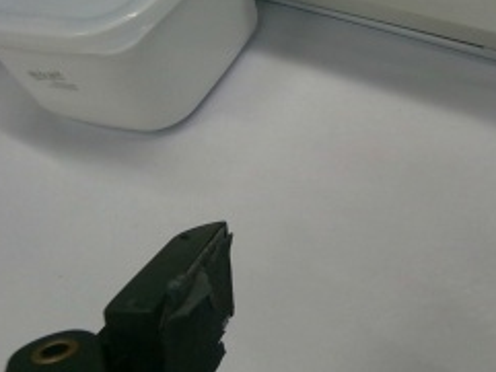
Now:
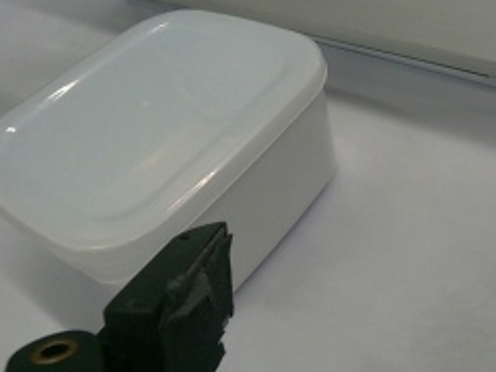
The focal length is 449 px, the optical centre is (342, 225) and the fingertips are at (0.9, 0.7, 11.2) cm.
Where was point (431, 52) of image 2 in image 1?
[424, 21]
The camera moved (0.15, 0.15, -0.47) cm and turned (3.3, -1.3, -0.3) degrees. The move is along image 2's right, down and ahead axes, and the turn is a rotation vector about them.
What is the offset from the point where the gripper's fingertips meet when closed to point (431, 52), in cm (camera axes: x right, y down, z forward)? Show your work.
Same point in image 1: (424, 21)
Lens distortion: small
With the camera's turn undone = (424, 21) rotated by (-3.3, 1.3, 0.3) degrees = (433, 51)
Shift in x = 433 - 431 = 2 px, too small to triangulate
Depth by eye ≈ 25.2 cm
Right of the camera = (x - centre x) * depth / focal length = (431 - 342) * 25.2 / 449 = 5.0 cm
Down from the camera = (y - centre y) * depth / focal length = (52 - 225) * 25.2 / 449 = -9.7 cm
Offset = (right, down, depth) - fingertips = (5.0, -9.7, 25.2) - (0.9, 0.7, 11.2) = (4.1, -10.4, 14.0) cm
Would closing now pinch that exact spot? no
